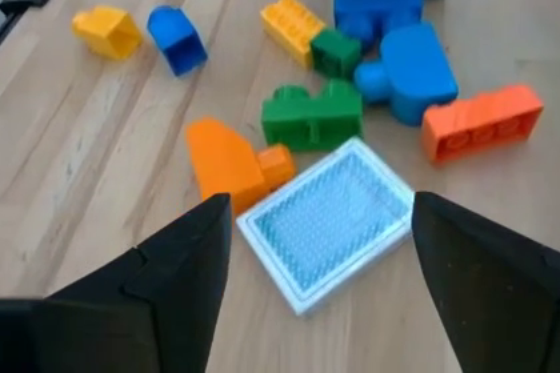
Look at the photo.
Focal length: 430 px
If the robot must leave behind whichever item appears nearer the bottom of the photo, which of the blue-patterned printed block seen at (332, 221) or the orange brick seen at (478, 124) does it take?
the orange brick

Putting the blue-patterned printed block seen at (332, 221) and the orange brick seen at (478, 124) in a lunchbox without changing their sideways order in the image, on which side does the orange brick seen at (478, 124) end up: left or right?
right

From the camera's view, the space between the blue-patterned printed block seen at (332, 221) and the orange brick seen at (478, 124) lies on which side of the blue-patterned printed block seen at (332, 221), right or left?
right

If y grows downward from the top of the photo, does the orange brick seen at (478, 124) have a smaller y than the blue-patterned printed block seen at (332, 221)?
yes

